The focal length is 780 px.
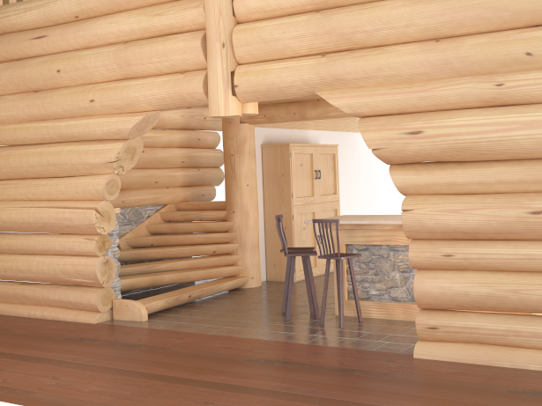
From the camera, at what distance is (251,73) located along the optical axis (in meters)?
8.89

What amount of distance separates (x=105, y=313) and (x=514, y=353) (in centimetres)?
548

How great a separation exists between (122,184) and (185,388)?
19.8 feet

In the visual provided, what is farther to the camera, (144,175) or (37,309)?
(144,175)

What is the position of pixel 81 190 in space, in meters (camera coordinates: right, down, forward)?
(-2.56, -0.17, 10.53)

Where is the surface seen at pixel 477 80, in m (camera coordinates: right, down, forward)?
(1.99, -1.19, 7.57)

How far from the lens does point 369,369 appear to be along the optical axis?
7523 mm

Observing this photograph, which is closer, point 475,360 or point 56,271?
point 475,360

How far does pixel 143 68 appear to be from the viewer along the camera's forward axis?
9.80 meters

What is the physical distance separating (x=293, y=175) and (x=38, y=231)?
4.59 m

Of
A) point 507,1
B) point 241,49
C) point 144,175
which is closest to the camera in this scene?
point 507,1

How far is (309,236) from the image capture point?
1411 centimetres

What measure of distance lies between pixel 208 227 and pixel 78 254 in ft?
9.95

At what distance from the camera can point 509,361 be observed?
742cm

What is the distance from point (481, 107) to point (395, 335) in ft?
9.42

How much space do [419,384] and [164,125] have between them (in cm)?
775

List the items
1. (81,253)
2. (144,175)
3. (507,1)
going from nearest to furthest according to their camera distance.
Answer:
(507,1) → (81,253) → (144,175)

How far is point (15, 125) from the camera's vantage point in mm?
11154

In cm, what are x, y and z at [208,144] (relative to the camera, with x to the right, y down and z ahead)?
(-117, -109, 1455)

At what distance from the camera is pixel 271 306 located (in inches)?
440

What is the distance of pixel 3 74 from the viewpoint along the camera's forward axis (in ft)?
36.5

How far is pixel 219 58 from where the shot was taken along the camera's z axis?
902 centimetres
